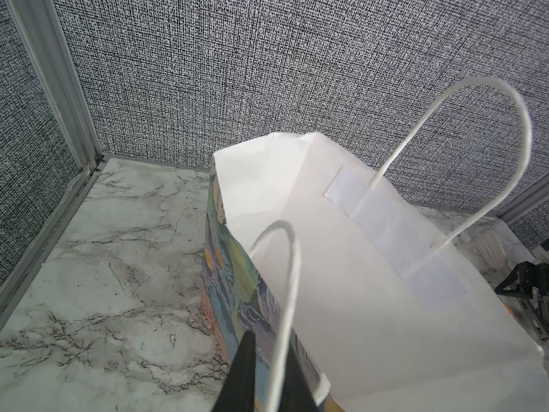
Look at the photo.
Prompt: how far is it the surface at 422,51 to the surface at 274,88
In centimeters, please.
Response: 26.9 cm or so.

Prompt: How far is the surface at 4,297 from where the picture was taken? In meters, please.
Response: It's roughly 0.309 m from the lens.

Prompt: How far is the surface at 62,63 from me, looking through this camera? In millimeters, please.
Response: 371 mm, roughly.

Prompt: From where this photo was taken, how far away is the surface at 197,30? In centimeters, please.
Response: Approximately 37.9 cm.

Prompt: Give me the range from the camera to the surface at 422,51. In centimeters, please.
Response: Around 43.4 cm.

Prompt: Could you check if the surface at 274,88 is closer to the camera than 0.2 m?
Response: Nope

